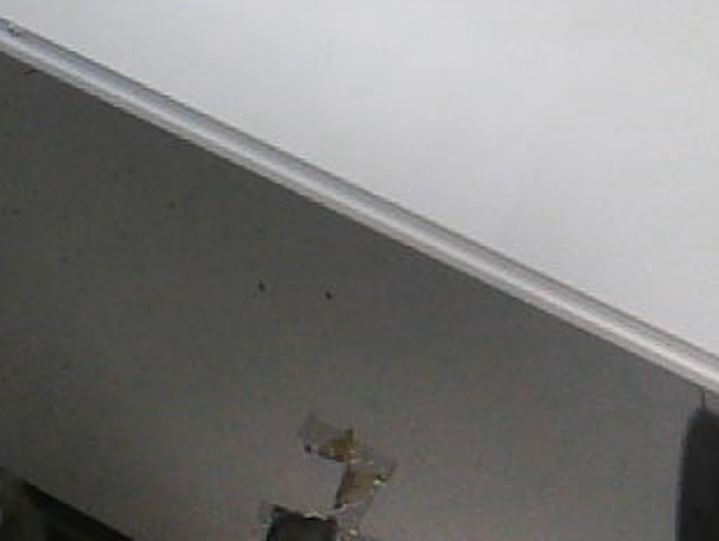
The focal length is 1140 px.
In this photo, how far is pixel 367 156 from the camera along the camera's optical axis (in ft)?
1.441

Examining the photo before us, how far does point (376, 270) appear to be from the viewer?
111.4 cm

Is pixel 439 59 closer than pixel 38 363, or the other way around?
pixel 439 59

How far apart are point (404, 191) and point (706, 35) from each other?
0.447 feet

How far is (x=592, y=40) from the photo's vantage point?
1.197 feet

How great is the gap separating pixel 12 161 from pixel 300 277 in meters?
0.312

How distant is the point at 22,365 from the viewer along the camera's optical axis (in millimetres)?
1098

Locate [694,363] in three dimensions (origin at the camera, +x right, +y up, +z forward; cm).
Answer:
(13.0, -3.6, 44.6)

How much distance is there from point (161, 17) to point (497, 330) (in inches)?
28.33

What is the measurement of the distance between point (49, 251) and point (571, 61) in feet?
2.744

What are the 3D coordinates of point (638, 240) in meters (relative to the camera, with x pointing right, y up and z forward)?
(0.101, 0.011, 0.415)

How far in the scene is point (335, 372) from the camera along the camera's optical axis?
1.095 meters

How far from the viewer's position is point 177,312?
1.108 metres

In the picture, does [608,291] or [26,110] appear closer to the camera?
[608,291]

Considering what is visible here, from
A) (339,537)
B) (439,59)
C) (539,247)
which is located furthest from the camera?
(339,537)

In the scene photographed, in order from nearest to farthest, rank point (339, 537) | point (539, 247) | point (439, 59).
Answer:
point (439, 59) < point (539, 247) < point (339, 537)

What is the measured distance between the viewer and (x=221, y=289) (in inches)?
43.75

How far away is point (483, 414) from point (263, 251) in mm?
264

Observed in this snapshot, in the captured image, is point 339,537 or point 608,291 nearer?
point 608,291

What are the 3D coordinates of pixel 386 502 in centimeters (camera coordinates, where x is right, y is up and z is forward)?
(2.5, -21.5, 107.0)

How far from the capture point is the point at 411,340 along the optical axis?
110.0 cm

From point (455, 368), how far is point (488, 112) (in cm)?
71.1

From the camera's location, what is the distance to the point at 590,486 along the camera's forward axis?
1073 mm
